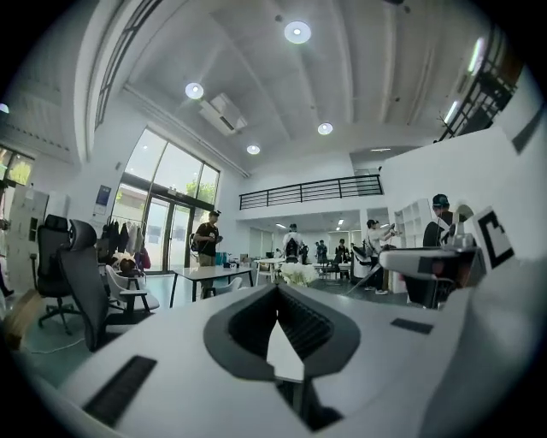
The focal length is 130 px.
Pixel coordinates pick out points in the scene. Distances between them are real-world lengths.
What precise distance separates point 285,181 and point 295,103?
10.284 feet

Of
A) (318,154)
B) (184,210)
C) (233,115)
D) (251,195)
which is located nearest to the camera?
(233,115)

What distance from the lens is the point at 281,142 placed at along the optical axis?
18.604ft

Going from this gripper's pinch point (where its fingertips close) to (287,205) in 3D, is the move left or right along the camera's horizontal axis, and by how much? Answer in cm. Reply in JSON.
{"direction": "right", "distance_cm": 54.4}

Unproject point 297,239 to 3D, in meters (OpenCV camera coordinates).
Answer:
(0.527, 0.456, 2.858)

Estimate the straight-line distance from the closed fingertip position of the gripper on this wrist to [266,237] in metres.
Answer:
8.49

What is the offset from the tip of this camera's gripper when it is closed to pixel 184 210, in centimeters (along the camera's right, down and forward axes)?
(-318.6, -37.0, 393.7)

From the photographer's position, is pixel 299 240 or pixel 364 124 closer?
pixel 299 240

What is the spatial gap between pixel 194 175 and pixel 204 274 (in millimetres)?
4436

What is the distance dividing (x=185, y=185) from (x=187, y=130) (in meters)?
1.95

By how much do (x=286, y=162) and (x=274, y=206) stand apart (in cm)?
219.2

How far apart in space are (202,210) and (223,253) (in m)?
2.05

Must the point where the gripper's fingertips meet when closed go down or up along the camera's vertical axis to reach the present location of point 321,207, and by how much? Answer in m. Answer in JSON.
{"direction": "up", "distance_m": 0.499}

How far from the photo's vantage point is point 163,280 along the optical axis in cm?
279.0

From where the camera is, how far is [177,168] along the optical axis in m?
3.80

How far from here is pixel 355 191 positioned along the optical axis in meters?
4.22

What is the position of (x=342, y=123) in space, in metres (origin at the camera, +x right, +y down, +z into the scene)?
(2.970, -4.169, 4.429)

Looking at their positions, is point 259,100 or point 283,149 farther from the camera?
point 283,149

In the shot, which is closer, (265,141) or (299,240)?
(299,240)

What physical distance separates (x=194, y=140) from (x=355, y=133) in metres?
6.54

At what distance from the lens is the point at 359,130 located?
168.93 inches

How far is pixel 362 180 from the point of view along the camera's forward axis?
419.4cm

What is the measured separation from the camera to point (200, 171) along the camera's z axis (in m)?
4.70

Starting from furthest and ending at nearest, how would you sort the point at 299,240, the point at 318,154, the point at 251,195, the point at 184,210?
the point at 251,195 → the point at 318,154 → the point at 184,210 → the point at 299,240

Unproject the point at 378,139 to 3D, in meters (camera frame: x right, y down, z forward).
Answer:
(4.350, -3.332, 3.976)

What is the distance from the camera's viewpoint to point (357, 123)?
14.142 feet

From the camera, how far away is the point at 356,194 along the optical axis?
423.5cm
